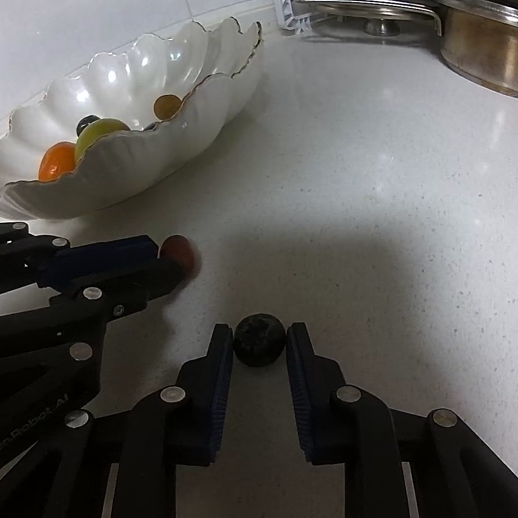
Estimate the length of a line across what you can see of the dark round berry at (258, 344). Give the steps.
Real span ~ 2.2 cm
Endpoints: (256, 367), (262, 313)
Apparent span = sqrt((262 - 256)**2 + (367 - 313)**2) = 54 px
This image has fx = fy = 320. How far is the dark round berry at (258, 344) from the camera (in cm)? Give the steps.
Depth = focal length * real span / apparent span = 320 * 2.2 / 54 = 13.0 cm
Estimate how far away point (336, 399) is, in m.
0.074
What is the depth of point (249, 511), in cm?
9.0
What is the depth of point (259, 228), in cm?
17.7
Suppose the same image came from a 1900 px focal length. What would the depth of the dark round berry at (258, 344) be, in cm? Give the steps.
Depth = focal length * real span / apparent span = 1900 * 2.2 / 54 = 77.4 cm
